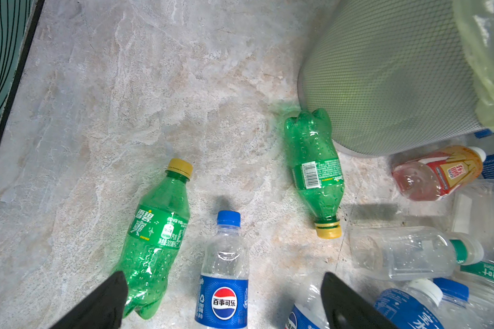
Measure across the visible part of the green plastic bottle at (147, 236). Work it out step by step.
Physical size ≈ 5.6 cm
Endpoints: (128, 230), (179, 246)
Size in the image = sqrt((179 - 128)^2 + (246 - 230)^2) = 53 px
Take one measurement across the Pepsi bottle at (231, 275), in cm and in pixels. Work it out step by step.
Physical size ≈ 5.3 cm
Endpoints: (200, 275), (248, 275)
Size in the image = 248 - 200 = 48 px
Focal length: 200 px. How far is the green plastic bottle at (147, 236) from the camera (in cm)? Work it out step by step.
Depth = focal length * physical size / size in the image = 200 * 5.6 / 53 = 21.1 cm
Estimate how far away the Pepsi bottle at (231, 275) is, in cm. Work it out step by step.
Depth = focal length * physical size / size in the image = 200 * 5.3 / 48 = 22.1 cm
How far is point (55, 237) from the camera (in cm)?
24.9
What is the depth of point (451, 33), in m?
0.151
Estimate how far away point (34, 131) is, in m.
0.273
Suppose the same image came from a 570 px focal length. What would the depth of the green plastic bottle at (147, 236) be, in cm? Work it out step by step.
Depth = focal length * physical size / size in the image = 570 * 5.6 / 53 = 60.2 cm
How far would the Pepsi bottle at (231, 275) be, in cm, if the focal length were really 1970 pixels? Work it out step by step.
Depth = focal length * physical size / size in the image = 1970 * 5.3 / 48 = 217.5 cm
